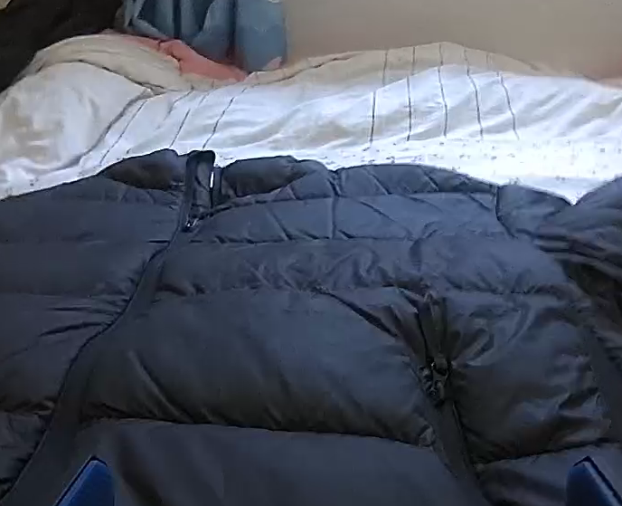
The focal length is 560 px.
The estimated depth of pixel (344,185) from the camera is 502 millimetres.
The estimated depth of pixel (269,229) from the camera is 424 millimetres.
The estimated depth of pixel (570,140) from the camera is 673 millimetres.
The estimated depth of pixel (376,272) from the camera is 323 millimetres.
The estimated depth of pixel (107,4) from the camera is 963 millimetres.
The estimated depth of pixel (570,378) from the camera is 224 millimetres.
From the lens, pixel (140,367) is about 230 millimetres away.
